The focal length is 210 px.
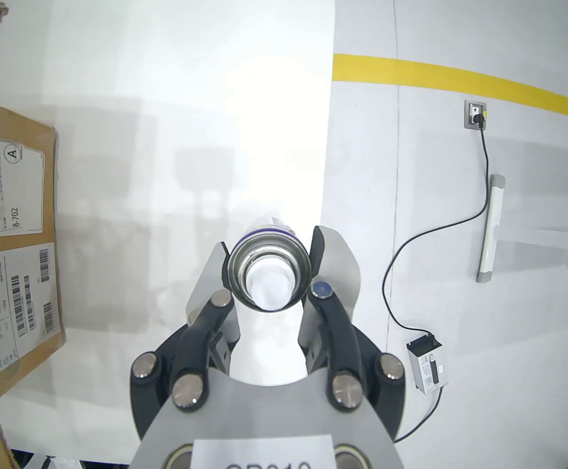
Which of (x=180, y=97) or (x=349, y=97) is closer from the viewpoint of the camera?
(x=180, y=97)

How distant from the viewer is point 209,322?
0.259ft

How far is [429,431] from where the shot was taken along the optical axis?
3.253 ft

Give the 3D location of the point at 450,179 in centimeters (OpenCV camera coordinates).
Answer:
(71.7, -22.1, 84.8)

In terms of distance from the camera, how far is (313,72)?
0.208 m

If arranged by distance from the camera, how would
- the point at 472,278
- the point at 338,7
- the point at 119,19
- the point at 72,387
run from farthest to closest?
the point at 472,278, the point at 338,7, the point at 72,387, the point at 119,19

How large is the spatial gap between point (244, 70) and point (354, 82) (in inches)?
29.93

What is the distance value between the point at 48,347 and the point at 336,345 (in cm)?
30.4

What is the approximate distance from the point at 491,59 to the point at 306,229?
1.340 metres

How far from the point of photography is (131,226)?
8.41 inches

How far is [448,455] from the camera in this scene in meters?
1.045

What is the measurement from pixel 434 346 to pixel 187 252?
1.085 m

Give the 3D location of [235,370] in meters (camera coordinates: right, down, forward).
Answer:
(-0.048, 0.158, 0.245)

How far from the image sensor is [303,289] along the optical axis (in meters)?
0.104

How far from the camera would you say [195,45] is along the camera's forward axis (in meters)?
0.195

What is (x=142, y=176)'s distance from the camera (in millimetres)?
208

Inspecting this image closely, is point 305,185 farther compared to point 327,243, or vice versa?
point 305,185
